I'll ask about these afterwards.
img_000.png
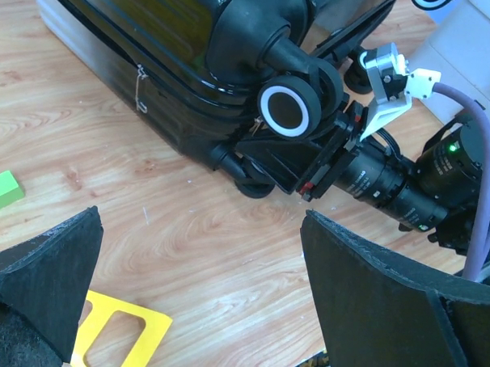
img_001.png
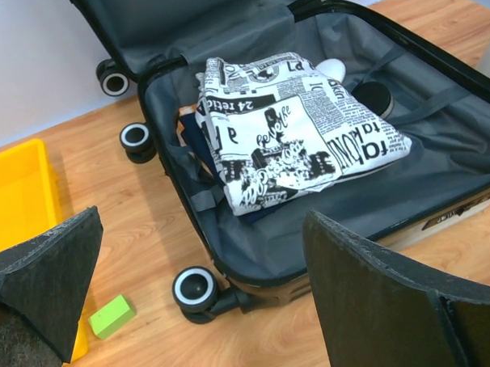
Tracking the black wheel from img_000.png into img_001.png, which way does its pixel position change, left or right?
left
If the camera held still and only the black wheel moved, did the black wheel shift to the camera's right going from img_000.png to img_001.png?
no
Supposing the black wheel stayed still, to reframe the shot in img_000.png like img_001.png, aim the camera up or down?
up
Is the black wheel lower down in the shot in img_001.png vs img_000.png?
yes
